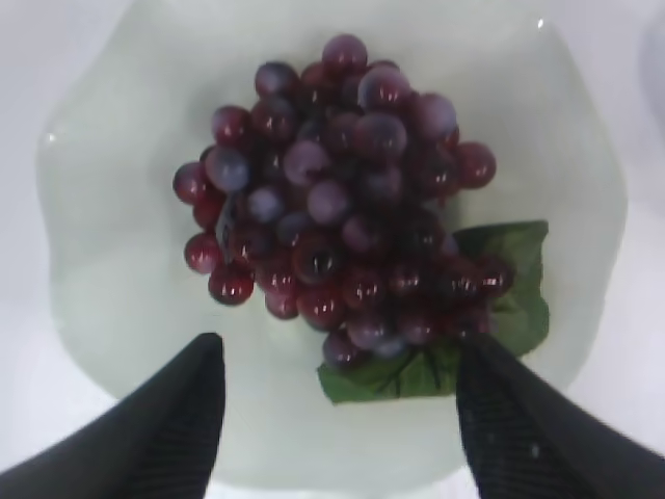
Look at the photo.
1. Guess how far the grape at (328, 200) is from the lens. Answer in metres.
approximately 0.183 metres
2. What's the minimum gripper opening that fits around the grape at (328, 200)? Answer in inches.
approximately 0.6 inches
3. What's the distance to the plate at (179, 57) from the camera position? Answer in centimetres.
approximately 19.7 centimetres
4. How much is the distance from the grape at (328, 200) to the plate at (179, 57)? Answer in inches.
approximately 3.2 inches
